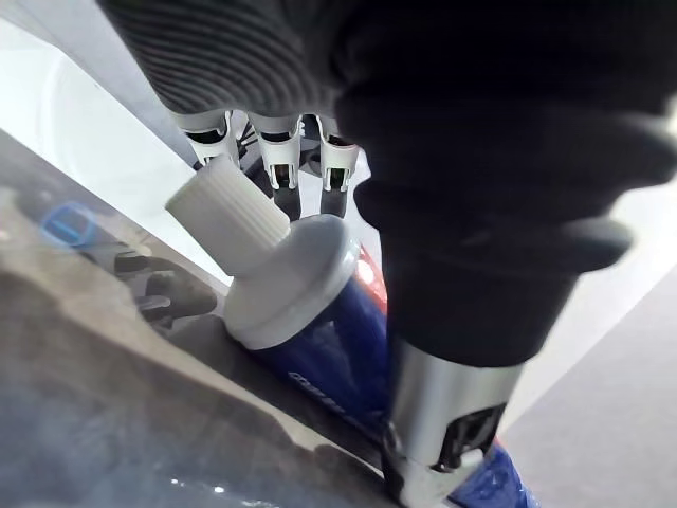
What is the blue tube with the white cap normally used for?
It looks like a toothpaste tube, which is normally used to hold and squeeze out toothpaste for brushing teeth.

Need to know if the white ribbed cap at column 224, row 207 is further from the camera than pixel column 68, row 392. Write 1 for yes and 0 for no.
1

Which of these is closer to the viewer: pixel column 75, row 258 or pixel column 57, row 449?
Pixel column 57, row 449 is nearer.

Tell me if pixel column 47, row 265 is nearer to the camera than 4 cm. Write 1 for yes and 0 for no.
0

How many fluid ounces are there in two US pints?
32 fluid ounces

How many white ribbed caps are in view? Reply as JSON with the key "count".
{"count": 1}

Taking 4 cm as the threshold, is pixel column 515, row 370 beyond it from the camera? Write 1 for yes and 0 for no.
1

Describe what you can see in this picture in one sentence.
A black and silver robotic hand is close to a blue tube with a white ribbed cap, which lies by a shiny, reflective grey-brown surface.

